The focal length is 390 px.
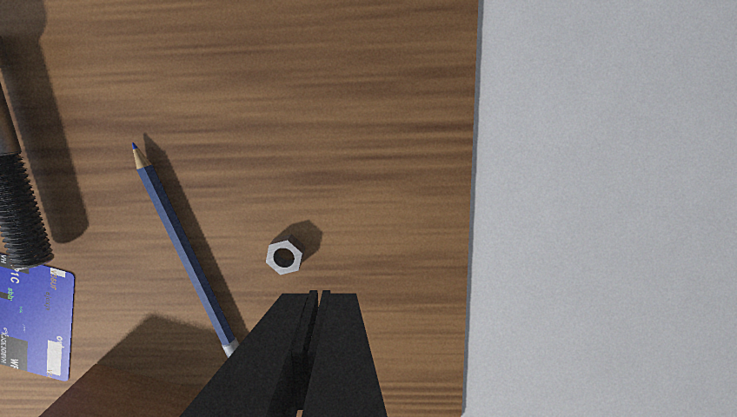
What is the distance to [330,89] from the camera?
0.665 ft

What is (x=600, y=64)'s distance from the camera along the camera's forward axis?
195 millimetres

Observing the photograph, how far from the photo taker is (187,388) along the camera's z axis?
262 millimetres

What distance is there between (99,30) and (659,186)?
30.7 centimetres

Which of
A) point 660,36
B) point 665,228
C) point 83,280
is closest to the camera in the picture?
point 660,36

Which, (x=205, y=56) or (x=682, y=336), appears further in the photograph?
(x=682, y=336)

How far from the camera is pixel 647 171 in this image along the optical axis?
0.687ft

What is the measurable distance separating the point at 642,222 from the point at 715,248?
4.5cm

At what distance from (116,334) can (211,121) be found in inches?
6.24

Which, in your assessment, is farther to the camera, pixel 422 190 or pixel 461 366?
pixel 461 366

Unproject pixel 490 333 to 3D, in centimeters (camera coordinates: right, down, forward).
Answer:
(7.6, 7.8, 24.3)

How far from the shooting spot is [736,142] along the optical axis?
20.3 centimetres

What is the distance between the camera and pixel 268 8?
0.19m

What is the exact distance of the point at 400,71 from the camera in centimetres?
19.8

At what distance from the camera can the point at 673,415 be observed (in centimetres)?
25.5

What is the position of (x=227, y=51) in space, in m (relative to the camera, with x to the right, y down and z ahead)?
(-0.072, -0.081, 0.200)

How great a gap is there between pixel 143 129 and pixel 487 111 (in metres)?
0.19
